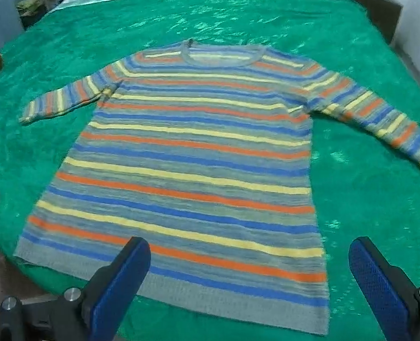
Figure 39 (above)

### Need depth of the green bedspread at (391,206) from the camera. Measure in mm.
268 millimeters

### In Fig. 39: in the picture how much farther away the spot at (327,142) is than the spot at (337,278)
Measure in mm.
121 millimeters

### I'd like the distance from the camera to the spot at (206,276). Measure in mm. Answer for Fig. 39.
257 millimeters

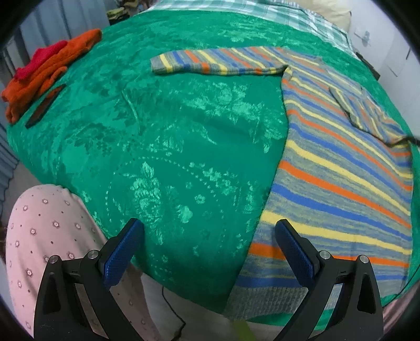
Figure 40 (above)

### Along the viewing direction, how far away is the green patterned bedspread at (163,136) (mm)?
159 millimeters

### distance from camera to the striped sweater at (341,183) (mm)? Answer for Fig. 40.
137 millimeters

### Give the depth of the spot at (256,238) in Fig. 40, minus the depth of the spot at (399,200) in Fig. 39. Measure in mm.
-153 millimeters

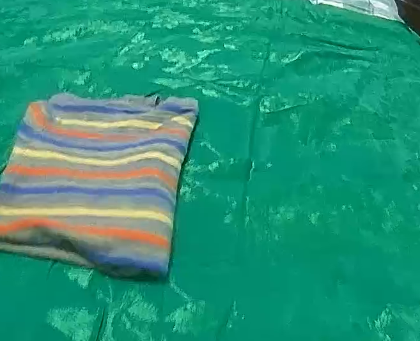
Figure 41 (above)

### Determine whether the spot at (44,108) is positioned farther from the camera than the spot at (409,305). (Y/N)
Y

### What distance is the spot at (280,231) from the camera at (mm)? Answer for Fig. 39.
280 millimeters

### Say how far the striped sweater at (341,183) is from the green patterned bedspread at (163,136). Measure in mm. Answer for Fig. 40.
205 millimeters

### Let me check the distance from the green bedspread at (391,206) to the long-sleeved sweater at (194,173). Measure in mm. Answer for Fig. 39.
266 millimeters

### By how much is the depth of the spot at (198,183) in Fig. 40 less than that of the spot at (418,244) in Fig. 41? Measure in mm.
260 millimeters

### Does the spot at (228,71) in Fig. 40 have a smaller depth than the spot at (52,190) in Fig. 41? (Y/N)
Y

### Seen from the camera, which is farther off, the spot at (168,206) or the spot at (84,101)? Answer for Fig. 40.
the spot at (84,101)

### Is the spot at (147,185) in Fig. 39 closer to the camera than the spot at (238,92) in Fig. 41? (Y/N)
Y

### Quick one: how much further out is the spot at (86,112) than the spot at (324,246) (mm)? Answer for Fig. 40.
69 millimeters

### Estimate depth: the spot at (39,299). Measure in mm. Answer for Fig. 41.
303 millimeters

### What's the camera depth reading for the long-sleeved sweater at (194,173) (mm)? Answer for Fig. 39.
344 millimeters

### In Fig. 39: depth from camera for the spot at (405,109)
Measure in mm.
367 millimeters

